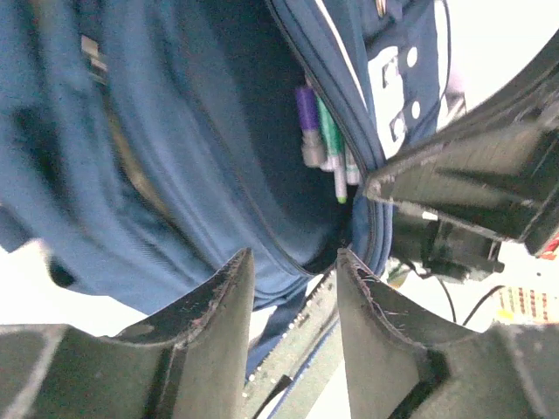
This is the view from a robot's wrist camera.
the depth at the point at (91,179)?
0.187 m
Is it the point at (385,51) or the point at (531,250) that's farther from the camera?
the point at (385,51)
Which lies at the greater depth: the point at (239,46) or the point at (548,164)?
the point at (239,46)
How far does the point at (94,80) lie from the point of view of this shot?
0.179 m
Could you work out the distance between the point at (127,204) and the point at (385,51)?
0.255 m
